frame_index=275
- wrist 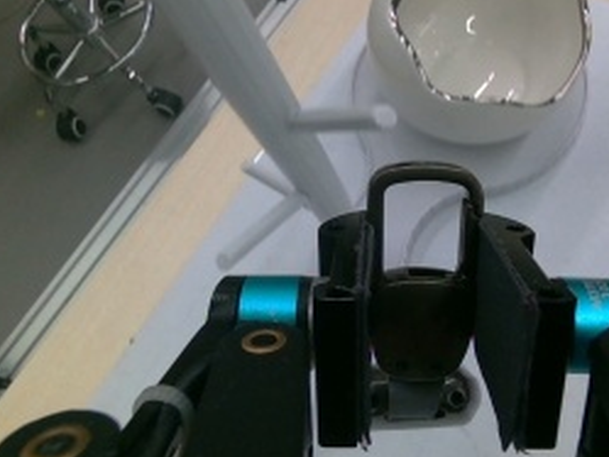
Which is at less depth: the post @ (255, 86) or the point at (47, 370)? the post @ (255, 86)
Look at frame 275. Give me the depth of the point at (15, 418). 402 millimetres
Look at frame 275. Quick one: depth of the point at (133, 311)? 398 millimetres
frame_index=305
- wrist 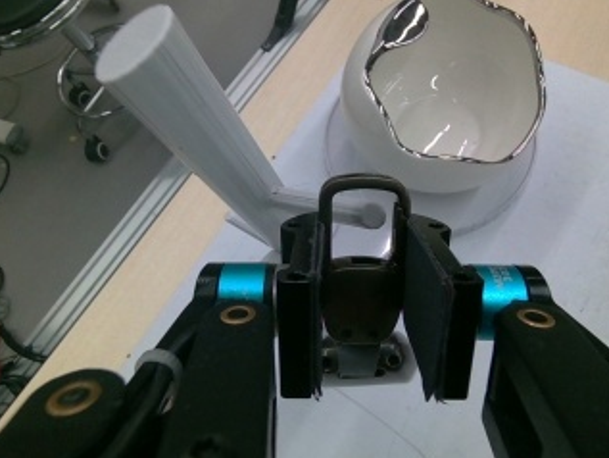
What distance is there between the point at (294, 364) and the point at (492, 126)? 281 millimetres
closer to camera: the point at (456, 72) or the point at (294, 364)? the point at (294, 364)
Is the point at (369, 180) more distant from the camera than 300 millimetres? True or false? false
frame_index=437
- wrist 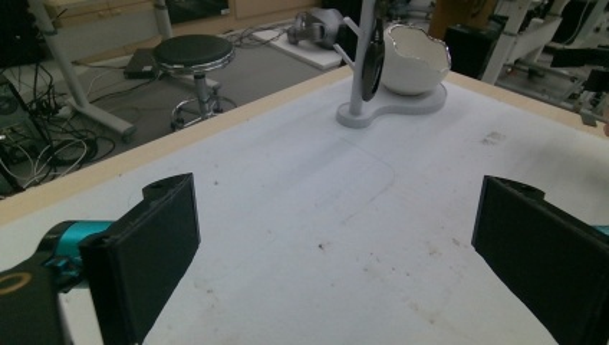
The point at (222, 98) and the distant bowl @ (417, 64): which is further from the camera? the point at (222, 98)
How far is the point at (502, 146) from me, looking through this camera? 474 millimetres
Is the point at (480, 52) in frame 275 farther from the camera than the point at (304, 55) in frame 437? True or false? false
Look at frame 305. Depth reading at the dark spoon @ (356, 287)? 90 millimetres
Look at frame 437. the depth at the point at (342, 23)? 2380 millimetres
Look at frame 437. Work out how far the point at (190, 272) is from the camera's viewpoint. 294 millimetres
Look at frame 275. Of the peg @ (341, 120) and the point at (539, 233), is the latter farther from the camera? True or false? true
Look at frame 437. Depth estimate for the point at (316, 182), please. 396 millimetres
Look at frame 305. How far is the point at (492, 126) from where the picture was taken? 300 millimetres
